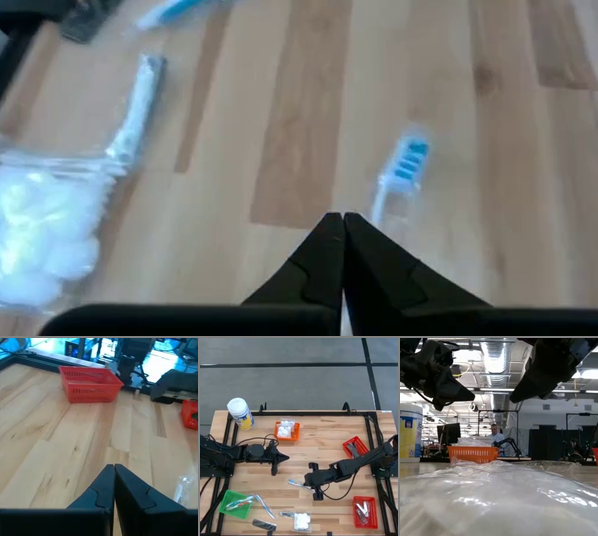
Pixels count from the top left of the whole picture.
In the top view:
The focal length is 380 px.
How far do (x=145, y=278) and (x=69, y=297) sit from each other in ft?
0.133

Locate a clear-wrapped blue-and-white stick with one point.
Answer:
(401, 173)

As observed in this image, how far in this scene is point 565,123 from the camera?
0.239 m

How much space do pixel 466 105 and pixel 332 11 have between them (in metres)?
0.120

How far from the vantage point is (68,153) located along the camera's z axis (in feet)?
0.800

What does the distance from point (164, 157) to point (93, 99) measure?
0.072 metres

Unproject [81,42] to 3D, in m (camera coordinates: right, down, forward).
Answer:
(-0.159, -0.093, 0.279)

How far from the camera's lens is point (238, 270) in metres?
0.212

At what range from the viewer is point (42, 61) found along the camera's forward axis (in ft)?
0.903

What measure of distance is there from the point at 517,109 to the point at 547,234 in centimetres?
8.3

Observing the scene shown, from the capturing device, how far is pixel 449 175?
229mm

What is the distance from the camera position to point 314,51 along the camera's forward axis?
269mm

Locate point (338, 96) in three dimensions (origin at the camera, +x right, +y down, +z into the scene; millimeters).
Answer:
(26, -48, 254)

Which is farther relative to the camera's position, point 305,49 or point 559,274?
point 305,49

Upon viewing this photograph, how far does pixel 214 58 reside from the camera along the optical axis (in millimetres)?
270

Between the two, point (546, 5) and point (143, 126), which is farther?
point (546, 5)

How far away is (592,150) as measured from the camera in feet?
0.758

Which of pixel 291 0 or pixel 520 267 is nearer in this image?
pixel 520 267
